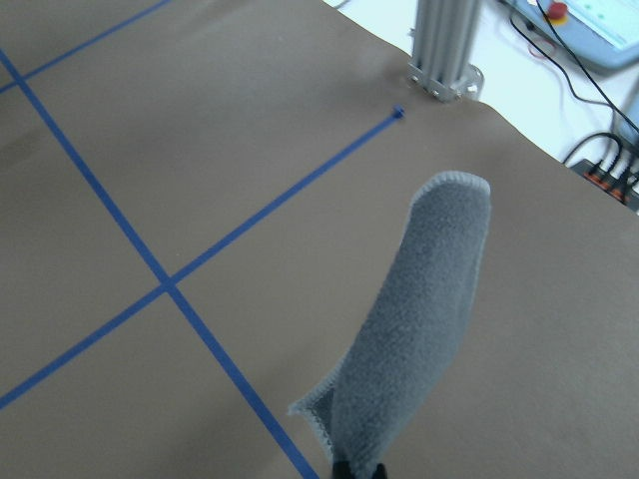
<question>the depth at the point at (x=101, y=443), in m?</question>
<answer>0.389 m</answer>
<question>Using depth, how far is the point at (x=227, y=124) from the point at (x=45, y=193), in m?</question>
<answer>0.222 m</answer>
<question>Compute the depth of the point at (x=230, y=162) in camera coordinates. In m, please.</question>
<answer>0.532 m</answer>
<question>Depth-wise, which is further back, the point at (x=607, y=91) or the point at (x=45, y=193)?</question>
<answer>the point at (x=607, y=91)</answer>
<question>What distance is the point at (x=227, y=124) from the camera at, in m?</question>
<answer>0.561 m</answer>
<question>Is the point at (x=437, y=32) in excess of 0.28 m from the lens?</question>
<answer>yep</answer>
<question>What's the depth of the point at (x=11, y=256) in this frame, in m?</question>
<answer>0.487 m</answer>
